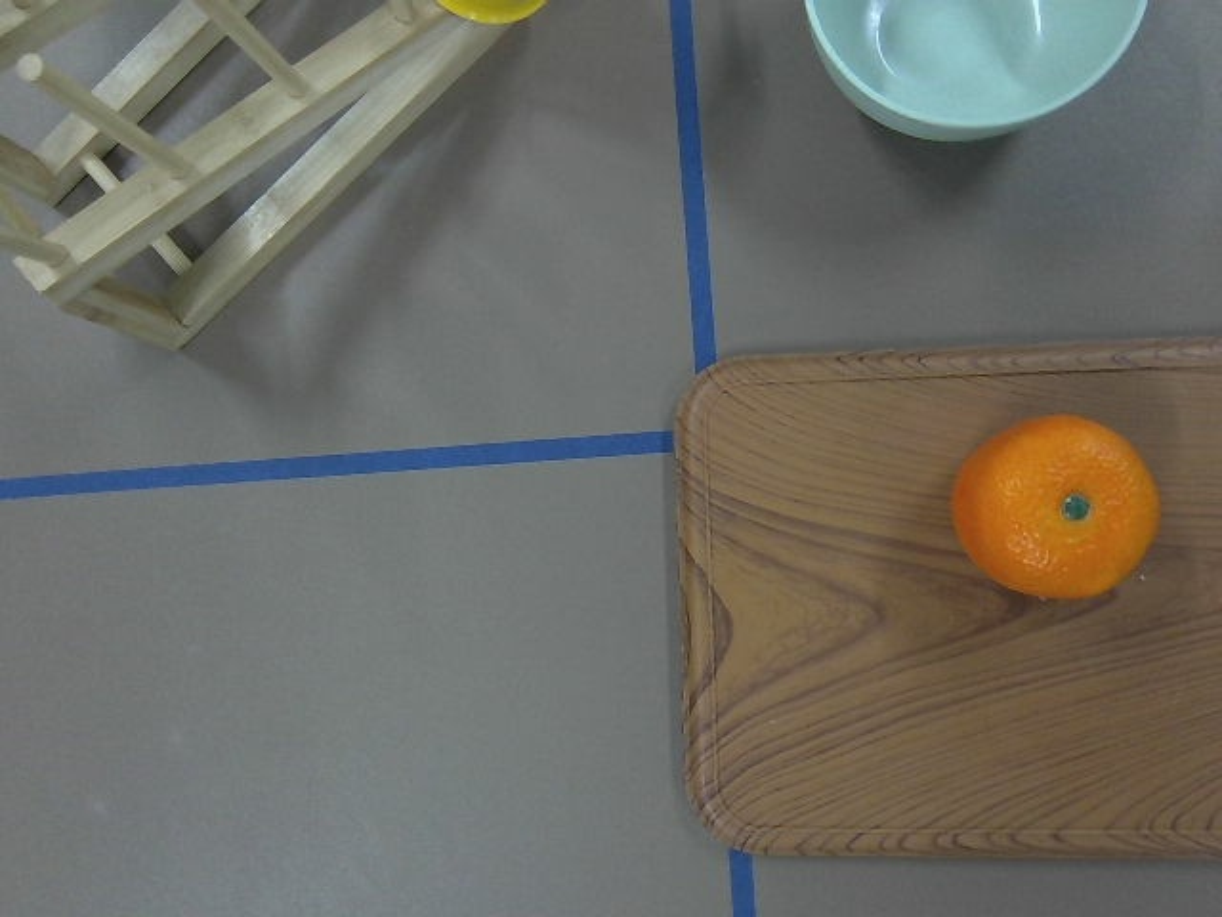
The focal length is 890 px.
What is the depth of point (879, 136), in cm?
40.4
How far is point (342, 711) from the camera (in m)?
0.413
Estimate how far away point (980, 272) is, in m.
0.396
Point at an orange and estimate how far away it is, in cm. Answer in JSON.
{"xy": [1054, 505], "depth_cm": 32.4}
